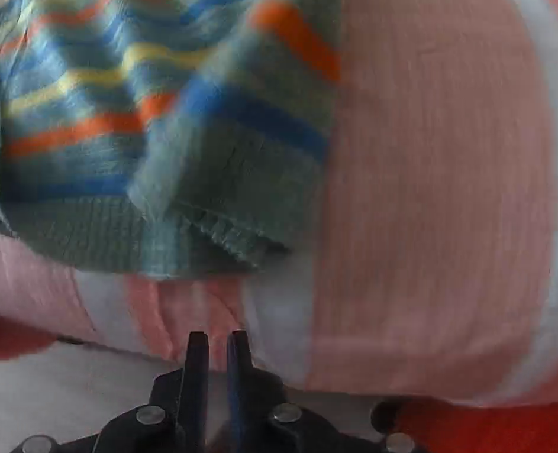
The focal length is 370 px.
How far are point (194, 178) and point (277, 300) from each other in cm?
4.7

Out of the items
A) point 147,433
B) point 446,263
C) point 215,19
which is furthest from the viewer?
point 215,19

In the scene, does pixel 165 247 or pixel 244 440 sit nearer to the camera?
pixel 244 440

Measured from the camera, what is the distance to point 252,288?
0.386 ft

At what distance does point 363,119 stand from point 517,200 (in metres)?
0.056

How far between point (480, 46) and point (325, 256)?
9.9cm

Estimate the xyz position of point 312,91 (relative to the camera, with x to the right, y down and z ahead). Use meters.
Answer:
(0.011, -0.042, 0.108)

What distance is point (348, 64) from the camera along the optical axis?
11.5 centimetres

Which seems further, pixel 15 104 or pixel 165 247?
pixel 15 104

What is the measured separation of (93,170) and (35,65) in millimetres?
80

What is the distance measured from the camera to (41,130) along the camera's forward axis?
12.7 cm

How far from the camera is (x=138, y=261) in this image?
0.388 feet

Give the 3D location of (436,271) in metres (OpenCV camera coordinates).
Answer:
(0.047, 0.012, 0.100)

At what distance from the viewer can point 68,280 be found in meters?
0.136

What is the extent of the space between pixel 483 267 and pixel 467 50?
0.250 ft

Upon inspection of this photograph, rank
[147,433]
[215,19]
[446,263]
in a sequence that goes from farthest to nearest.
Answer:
[215,19], [446,263], [147,433]

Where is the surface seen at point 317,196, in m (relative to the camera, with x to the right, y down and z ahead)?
(0.012, -0.009, 0.109)

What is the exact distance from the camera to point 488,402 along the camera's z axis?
0.359 feet

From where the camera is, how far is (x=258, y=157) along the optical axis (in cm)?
10.3

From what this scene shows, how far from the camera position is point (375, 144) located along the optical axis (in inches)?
4.28

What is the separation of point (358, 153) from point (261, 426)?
0.266 feet

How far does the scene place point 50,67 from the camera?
134 millimetres
